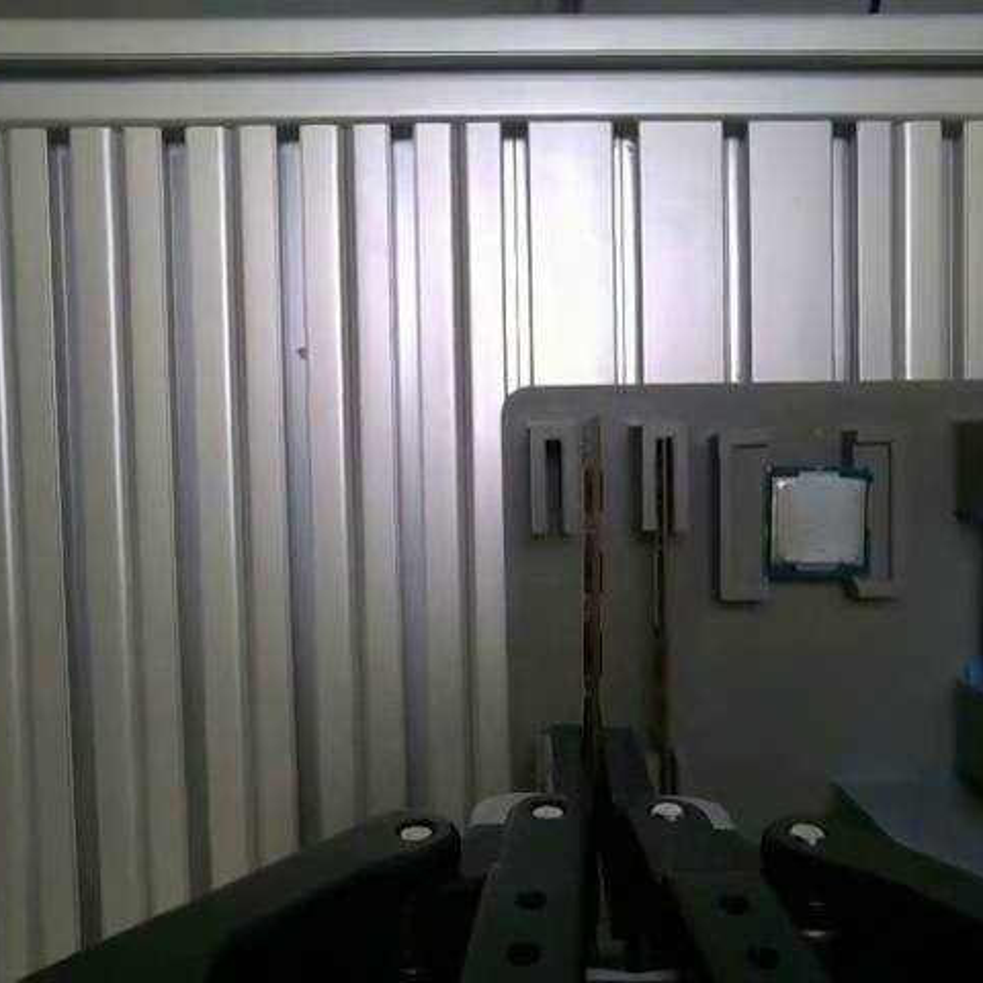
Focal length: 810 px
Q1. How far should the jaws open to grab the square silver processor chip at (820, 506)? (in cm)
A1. Roughly 3.2 centimetres.

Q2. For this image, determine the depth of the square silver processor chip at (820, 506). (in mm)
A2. The depth is 270 millimetres.

